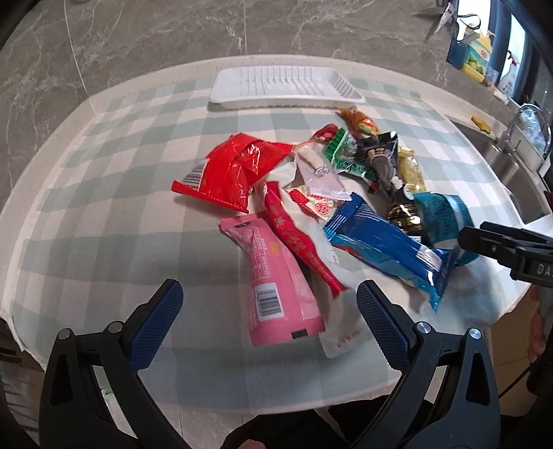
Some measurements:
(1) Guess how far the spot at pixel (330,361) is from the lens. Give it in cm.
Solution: The camera sees the spot at pixel (330,361) at a depth of 12.4 centimetres.
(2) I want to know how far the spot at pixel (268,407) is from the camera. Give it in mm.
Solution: The spot at pixel (268,407) appears at a camera distance of 106 millimetres.
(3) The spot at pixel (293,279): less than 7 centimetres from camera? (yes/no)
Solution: no
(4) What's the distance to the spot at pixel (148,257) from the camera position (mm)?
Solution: The spot at pixel (148,257) lies at roughly 169 millimetres from the camera.
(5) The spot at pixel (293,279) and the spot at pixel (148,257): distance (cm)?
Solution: The straight-line distance between the spot at pixel (293,279) and the spot at pixel (148,257) is 12.9 centimetres.
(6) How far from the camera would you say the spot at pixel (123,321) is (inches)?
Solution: Seen from the camera, the spot at pixel (123,321) lies at a depth of 5.3 inches.
